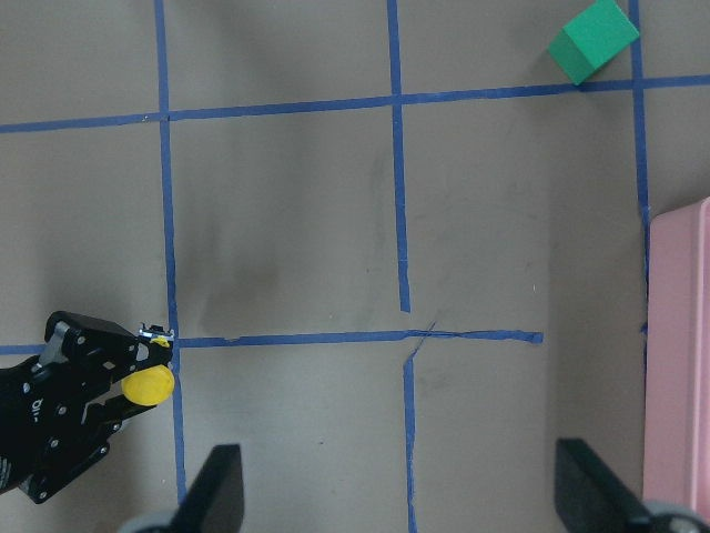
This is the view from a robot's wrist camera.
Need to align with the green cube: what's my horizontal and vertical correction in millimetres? You'd go 199 millimeters right and 233 millimeters up.
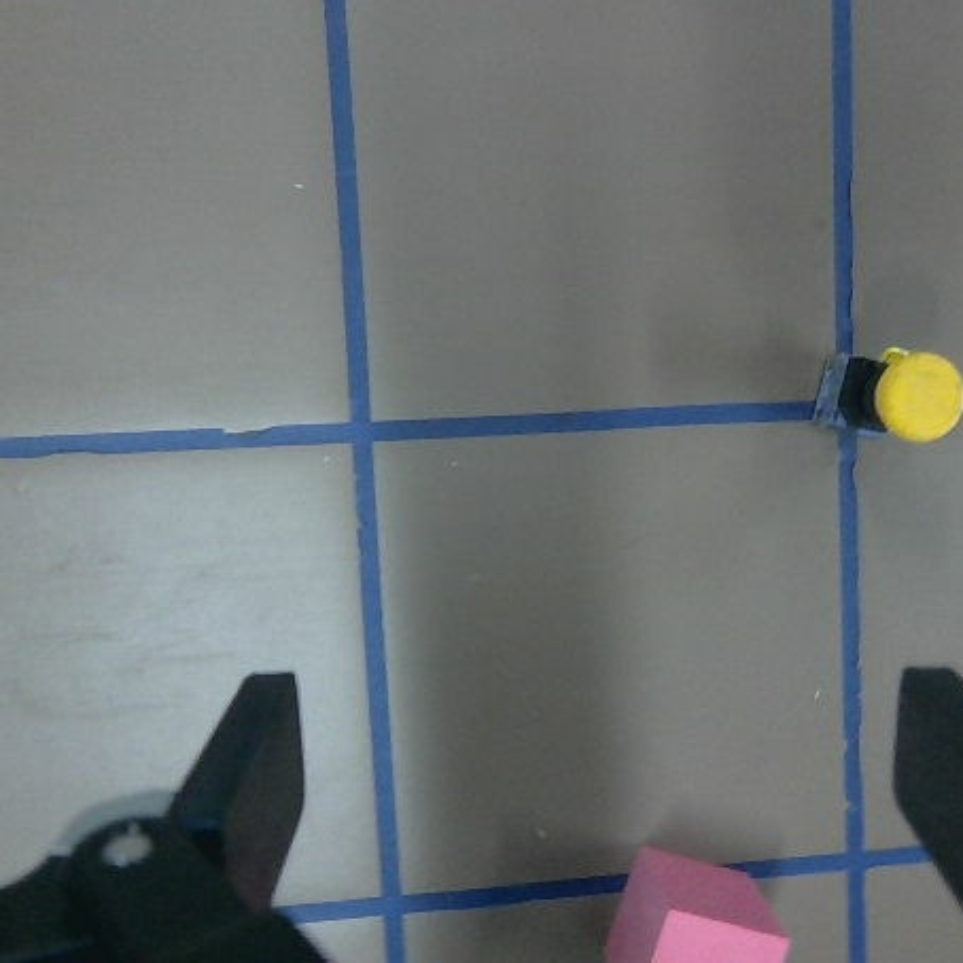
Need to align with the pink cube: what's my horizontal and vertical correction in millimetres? You'd go 58 millimeters right and 229 millimeters down.
